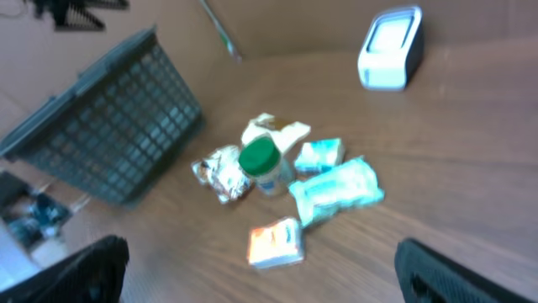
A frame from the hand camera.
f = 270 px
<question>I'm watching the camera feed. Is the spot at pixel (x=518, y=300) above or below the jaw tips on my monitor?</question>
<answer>In the shot, the spot at pixel (x=518, y=300) is below the jaw tips.</answer>
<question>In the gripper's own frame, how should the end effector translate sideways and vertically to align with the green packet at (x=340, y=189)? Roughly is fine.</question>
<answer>To line the gripper up with the green packet at (x=340, y=189) in its own frame, it should move 0.10 m right and 0.14 m down.</answer>
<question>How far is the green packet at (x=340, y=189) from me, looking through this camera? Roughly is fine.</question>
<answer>The green packet at (x=340, y=189) sits about 0.38 m away.</answer>
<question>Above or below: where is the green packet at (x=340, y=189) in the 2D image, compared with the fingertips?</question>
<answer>In the 2D image, the green packet at (x=340, y=189) is above the fingertips.</answer>
